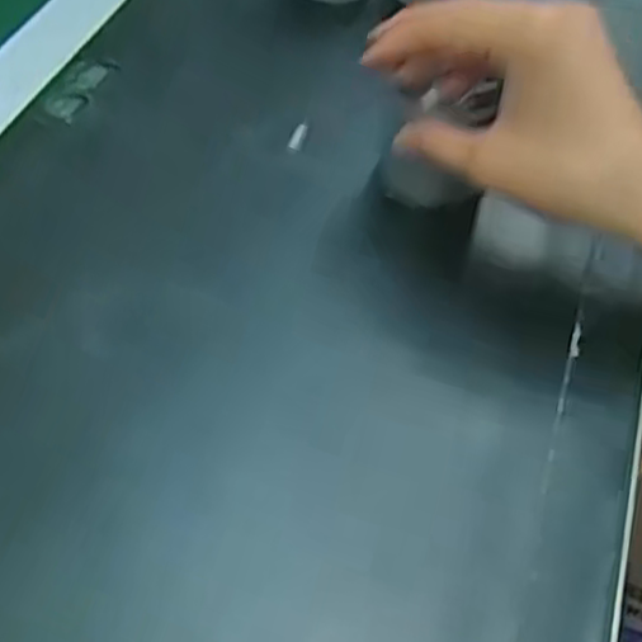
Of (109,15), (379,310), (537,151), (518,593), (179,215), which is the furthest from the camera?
(109,15)

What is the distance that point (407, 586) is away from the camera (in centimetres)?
29.8

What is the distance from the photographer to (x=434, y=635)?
0.944 feet

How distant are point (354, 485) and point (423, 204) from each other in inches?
5.75

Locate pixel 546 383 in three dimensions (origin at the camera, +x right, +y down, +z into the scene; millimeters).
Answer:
(86, 24, 358)

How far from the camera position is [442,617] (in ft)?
0.957

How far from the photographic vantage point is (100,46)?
477 millimetres

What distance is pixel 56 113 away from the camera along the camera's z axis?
442 mm

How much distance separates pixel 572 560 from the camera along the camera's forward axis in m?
0.301

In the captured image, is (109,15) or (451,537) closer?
(451,537)

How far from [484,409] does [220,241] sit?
133 mm

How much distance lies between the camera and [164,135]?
17.55 inches

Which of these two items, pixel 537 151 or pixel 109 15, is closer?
pixel 537 151

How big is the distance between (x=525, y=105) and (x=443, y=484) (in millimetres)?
135

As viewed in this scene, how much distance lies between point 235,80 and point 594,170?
22.8cm

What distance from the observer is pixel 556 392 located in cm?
35.2

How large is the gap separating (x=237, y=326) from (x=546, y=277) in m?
0.141

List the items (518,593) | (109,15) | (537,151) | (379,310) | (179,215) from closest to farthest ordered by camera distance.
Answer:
1. (518,593)
2. (537,151)
3. (379,310)
4. (179,215)
5. (109,15)

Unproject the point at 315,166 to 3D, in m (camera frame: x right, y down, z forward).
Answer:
(-0.003, -0.070, 0.420)

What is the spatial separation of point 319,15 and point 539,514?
322 millimetres

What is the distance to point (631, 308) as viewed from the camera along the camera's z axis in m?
0.380

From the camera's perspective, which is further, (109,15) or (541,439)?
(109,15)

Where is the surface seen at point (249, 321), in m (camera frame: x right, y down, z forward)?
(-0.028, 0.000, 0.362)
